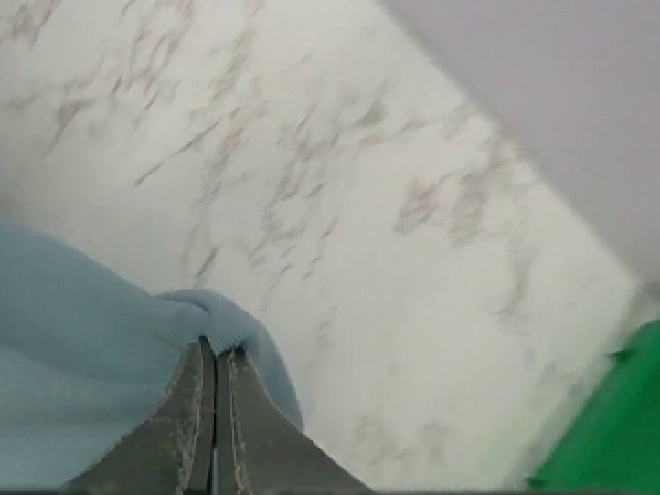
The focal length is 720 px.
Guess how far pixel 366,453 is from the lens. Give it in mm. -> 497 millimeters
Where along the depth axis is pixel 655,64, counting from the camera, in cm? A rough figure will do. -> 50 centimeters
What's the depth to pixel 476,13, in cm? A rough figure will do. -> 56 centimeters
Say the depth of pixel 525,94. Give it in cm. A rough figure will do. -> 58 centimeters
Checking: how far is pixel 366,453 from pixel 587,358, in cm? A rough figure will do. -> 20 centimeters
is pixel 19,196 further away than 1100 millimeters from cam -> no
